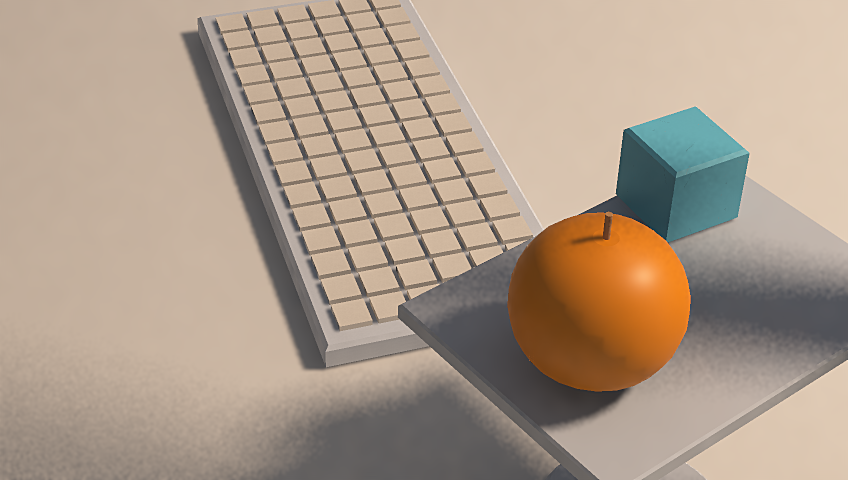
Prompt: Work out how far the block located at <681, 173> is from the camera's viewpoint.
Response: Approx. 60.1 centimeters.

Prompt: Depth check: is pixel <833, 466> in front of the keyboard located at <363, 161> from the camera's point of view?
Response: Yep.

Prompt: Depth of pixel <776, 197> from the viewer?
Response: Approx. 64.6 centimeters.

